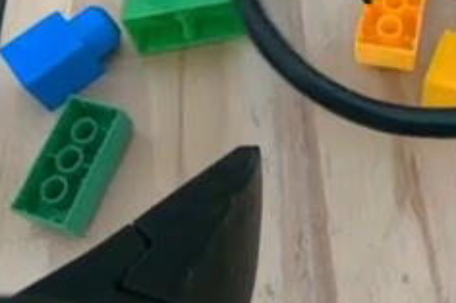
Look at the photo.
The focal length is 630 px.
the green brick near (58, 199) actual length (cm): 6.4
width across the green brick near (58, 199) (cm): 3.7
sensor-to-blue brick near (55, 55) distance (cm): 32.9
the blue brick near (55, 55) real width (cm): 5.7
